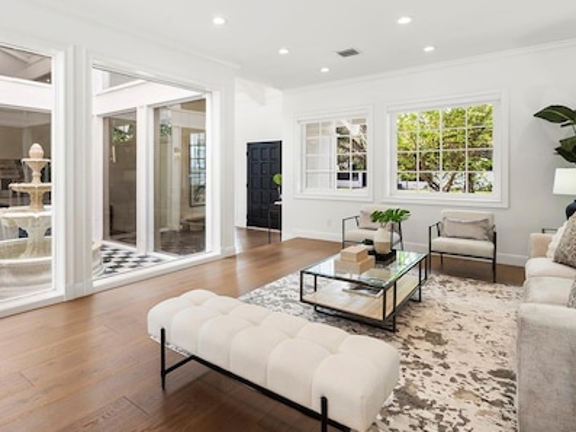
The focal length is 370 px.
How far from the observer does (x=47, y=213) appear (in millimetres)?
3724

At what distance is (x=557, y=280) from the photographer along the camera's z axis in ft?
9.73

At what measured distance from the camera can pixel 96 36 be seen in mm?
3384

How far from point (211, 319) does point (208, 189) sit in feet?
11.2

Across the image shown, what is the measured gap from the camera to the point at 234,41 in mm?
4184

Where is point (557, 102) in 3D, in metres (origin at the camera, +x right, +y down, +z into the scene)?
(3.22, -1.41, 4.82)

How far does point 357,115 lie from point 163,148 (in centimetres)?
325

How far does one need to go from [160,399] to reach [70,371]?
2.24 feet

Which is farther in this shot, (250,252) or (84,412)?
(250,252)

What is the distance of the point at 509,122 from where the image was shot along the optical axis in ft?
16.7

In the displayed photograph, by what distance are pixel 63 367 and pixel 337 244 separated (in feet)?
15.4

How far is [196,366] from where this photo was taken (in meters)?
2.42

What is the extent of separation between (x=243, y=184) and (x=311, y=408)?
7416mm

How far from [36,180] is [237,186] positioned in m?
5.32

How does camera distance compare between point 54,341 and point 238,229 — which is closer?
point 54,341

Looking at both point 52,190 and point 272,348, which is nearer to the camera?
point 272,348

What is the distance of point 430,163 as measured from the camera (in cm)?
582

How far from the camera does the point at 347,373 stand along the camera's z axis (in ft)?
5.32

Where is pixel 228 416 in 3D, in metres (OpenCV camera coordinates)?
(-0.32, 1.02, 1.99)

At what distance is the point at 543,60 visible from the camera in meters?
4.83

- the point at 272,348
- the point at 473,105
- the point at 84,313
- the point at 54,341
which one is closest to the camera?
the point at 272,348

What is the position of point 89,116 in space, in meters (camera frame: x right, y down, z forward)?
(-1.99, -0.99, 3.40)

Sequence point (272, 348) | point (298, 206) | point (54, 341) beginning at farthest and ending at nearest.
point (298, 206), point (54, 341), point (272, 348)
